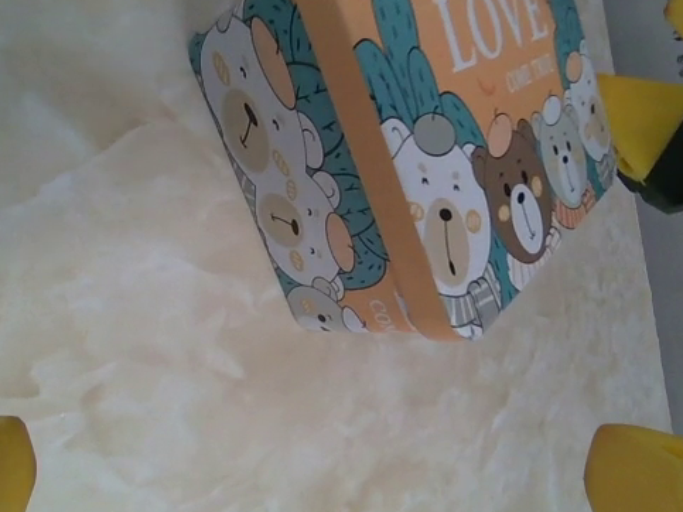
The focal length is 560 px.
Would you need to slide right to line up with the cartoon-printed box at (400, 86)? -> Yes.
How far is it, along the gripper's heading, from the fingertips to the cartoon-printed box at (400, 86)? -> 9.6 centimeters forward.
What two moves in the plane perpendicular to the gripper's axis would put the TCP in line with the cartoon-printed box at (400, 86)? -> 2.6 centimeters right and 4.3 centimeters up.
